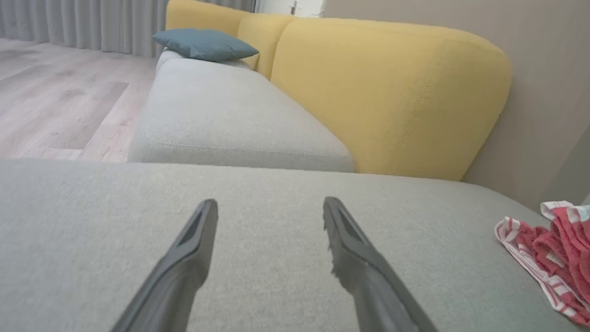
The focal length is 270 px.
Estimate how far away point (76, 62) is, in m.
2.411
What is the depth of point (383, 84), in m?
0.711
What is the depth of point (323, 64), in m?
1.017
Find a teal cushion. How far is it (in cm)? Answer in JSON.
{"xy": [212, 46], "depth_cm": 154.9}
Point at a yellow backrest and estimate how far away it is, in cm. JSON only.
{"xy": [401, 85], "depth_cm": 65.4}
